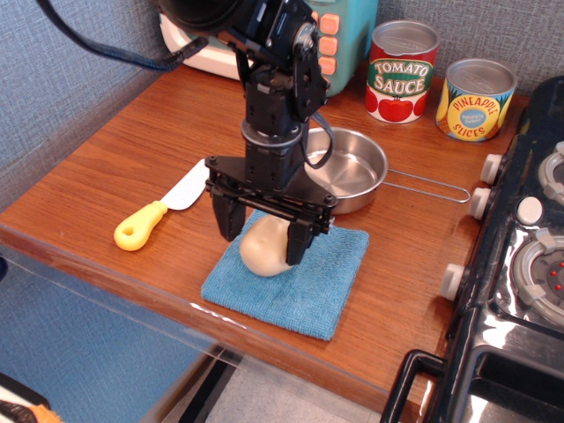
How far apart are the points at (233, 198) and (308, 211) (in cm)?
6.2
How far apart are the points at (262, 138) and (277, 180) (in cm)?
3.5
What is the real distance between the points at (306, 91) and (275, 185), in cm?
7.3
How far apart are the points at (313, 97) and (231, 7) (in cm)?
11.6
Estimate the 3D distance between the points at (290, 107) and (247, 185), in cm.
7.3
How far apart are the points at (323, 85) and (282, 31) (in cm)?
7.1
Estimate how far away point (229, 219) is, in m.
0.41
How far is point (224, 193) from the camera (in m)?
0.39
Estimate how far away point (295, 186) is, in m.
0.38
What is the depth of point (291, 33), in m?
0.28
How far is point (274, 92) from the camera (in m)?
0.32
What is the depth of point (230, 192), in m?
0.40
